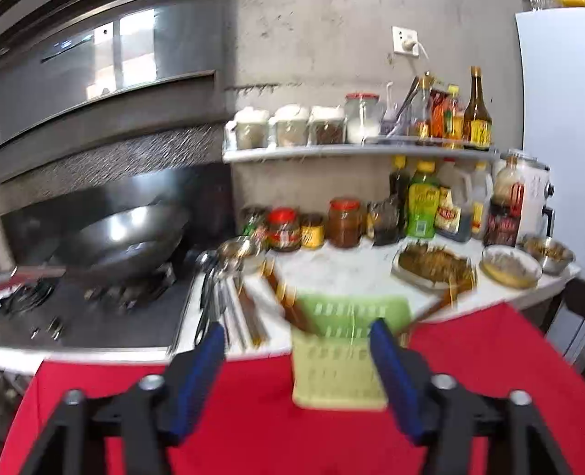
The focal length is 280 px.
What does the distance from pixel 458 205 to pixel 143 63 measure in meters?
0.975

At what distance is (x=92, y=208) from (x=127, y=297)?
1.204 feet

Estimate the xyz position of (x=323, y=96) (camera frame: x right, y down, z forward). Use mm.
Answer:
(81, -386, 702)

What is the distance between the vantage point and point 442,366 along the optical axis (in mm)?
369

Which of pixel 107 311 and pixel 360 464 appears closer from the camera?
pixel 360 464

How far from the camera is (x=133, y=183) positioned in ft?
2.321

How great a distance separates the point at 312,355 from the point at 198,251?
579mm

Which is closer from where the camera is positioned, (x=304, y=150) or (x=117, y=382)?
(x=117, y=382)

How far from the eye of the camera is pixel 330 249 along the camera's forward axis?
0.795 metres

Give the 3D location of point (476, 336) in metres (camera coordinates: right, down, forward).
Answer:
(0.336, 0.175, 0.413)

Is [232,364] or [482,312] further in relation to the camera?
[482,312]

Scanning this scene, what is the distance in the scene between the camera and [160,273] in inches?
24.28

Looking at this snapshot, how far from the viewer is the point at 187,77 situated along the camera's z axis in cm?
58.6

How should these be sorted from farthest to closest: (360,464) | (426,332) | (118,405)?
1. (426,332)
2. (360,464)
3. (118,405)

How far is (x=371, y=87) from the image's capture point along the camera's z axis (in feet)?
2.313

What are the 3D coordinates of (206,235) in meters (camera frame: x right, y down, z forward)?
(-0.249, -0.007, 0.799)

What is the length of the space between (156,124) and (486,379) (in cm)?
88.7

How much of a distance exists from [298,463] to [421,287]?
470mm

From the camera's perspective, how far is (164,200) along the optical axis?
742 millimetres

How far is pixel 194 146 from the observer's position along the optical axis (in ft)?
2.308

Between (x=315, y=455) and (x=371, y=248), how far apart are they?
0.599 m

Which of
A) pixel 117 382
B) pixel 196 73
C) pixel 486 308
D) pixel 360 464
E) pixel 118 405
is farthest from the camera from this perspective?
pixel 196 73

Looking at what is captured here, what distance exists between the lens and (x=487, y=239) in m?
0.729
